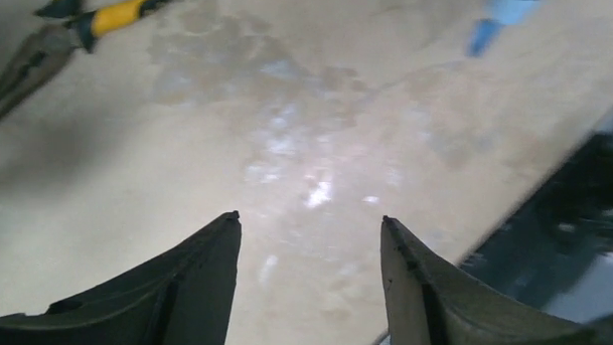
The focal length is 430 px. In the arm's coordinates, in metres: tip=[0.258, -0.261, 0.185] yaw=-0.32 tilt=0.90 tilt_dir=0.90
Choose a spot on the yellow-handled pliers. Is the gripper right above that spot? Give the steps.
Yellow-handled pliers: pixel (86, 18)
Where the gripper would land: (221, 184)
Offset right in the image ≈ -0.084 m
Offset up in the image ≈ 0.104 m
Image right, in the arm's axes = (cos(yaw), sin(yaw)) = (cos(-0.32), sin(-0.32)) = (0.949, -0.315)
Image up, in the arm's axes = (-sin(yaw), cos(yaw)) = (0.315, 0.949)
Move = offset right · image right + offset up · image up = -0.084 · (0.949, -0.315) + 0.104 · (0.315, 0.949) = (-0.047, 0.125) m
Goal = tip + move = (0.258, -0.261) + (-0.047, 0.125) = (0.211, -0.136) m
Length of the move = √((-0.047)² + 0.125²) = 0.134 m
Lined up (within 0.02 m)? 0.134 ≥ 0.02, so no
